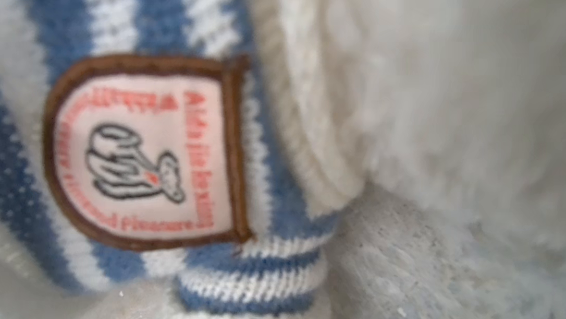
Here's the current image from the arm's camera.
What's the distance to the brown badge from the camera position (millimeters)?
Estimated at 56 millimeters.
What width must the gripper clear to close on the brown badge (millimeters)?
The brown badge: about 34 millimeters.
